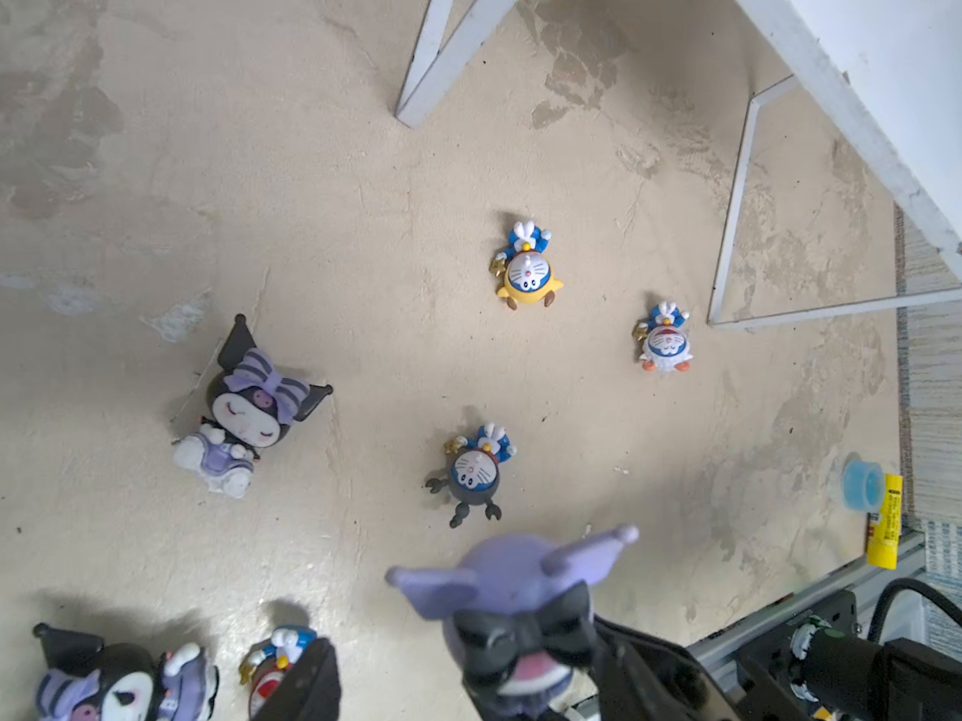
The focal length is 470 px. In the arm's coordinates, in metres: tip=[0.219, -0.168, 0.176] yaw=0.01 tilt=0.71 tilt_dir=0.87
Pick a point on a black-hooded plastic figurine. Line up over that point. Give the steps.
Black-hooded plastic figurine: pixel (258, 401)
Spot straight below the gripper: (472, 668)
Error right in the picture ~ -0.030 m
Error up in the picture ~ 0.057 m
Picture right, in the arm's axes = (cos(yaw), sin(yaw)) = (cos(0.01), sin(0.01)) = (1.000, 0.010)
Picture up, in the arm's axes = (-sin(yaw), cos(yaw)) = (-0.010, 1.000)
Move = error right * picture right + error up * picture up = -0.030 * (1.000, 0.010) + 0.057 * (-0.010, 1.000) = (-0.031, 0.057) m
New position = tip + move = (0.219, -0.168) + (-0.031, 0.057) = (0.188, -0.111) m
Distance to move = sqrt((-0.031)**2 + 0.057**2) = 0.065 m
Already lined up (within 0.02 m)? 0.065 >= 0.02, so no
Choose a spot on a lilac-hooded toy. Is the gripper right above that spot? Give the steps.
Lilac-hooded toy: pixel (508, 603)
Spot straight below the gripper: (472, 668)
Error right in the picture ~ 0.009 m
Error up in the picture ~ 0.011 m
Picture right, in the arm's axes = (cos(yaw), sin(yaw)) = (cos(0.01), sin(0.01)) = (1.000, 0.010)
Picture up, in the arm's axes = (-sin(yaw), cos(yaw)) = (-0.010, 1.000)
Move = error right * picture right + error up * picture up = 0.009 * (1.000, 0.010) + 0.011 * (-0.010, 1.000) = (0.009, 0.011) m
New position = tip + move = (0.219, -0.168) + (0.009, 0.011) = (0.228, -0.157) m
Distance to move = sqrt(0.009**2 + 0.011**2) = 0.014 m
Lined up (within 0.02 m)? 0.014 < 0.02, so yes
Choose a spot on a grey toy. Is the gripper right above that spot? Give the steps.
Grey toy: pixel (471, 478)
Spot straight below the gripper: (472, 668)
Error right in the picture ~ 0.074 m
Error up in the picture ~ 0.020 m
Picture right, in the arm's axes = (cos(yaw), sin(yaw)) = (cos(0.01), sin(0.01)) = (1.000, 0.010)
Picture up, in the arm's axes = (-sin(yaw), cos(yaw)) = (-0.010, 1.000)
Move = error right * picture right + error up * picture up = 0.074 * (1.000, 0.010) + 0.020 * (-0.010, 1.000) = (0.074, 0.021) m
New position = tip + move = (0.219, -0.168) + (0.074, 0.021) = (0.293, -0.147) m
Distance to move = sqrt(0.074**2 + 0.021**2) = 0.077 m
Lined up (within 0.02 m)? 0.077 >= 0.02, so no
